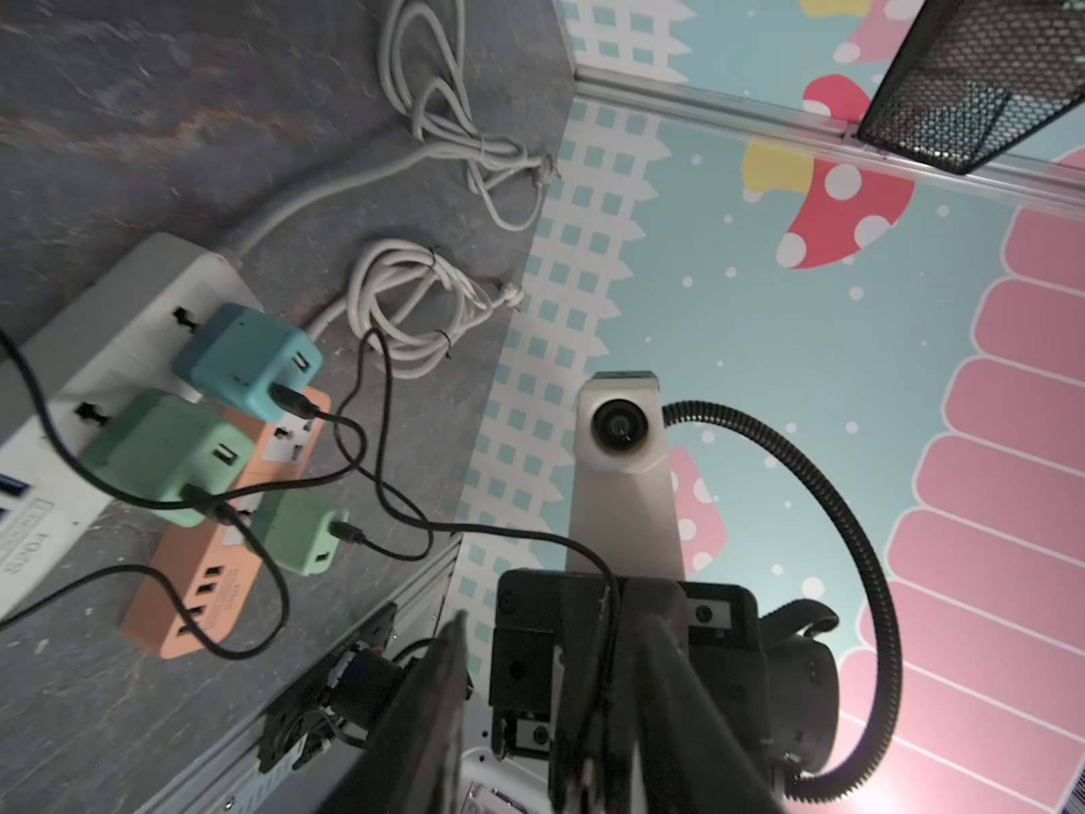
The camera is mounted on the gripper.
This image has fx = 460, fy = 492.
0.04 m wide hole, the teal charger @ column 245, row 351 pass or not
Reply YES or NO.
NO
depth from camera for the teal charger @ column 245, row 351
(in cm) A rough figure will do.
20 cm
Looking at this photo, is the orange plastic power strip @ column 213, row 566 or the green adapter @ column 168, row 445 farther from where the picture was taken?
The orange plastic power strip
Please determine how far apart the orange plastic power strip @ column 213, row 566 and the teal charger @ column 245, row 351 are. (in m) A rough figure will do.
0.15 m
